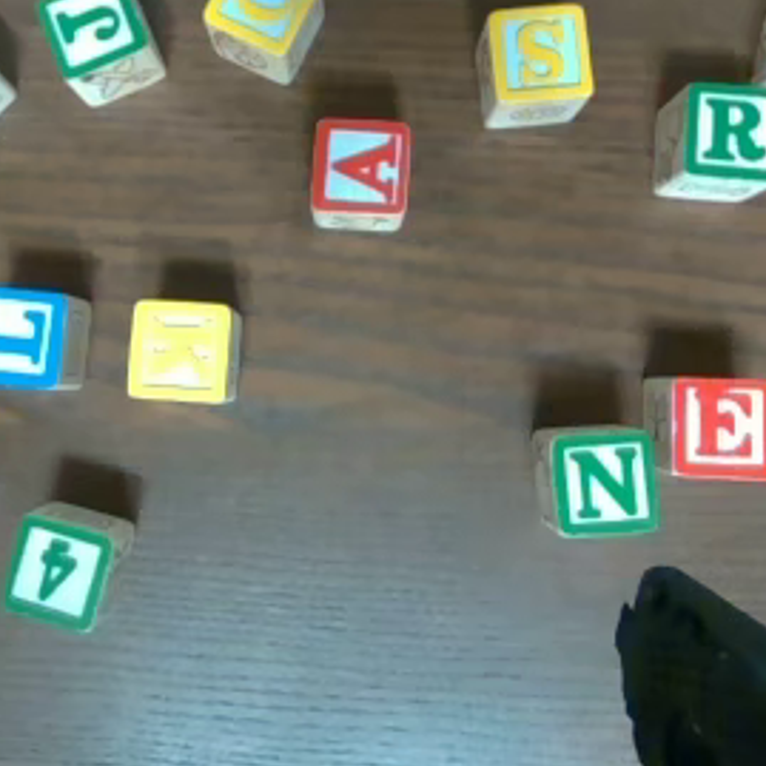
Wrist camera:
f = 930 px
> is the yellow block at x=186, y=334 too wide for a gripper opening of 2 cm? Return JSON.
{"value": true}
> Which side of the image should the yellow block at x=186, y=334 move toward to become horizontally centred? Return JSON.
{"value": "right"}
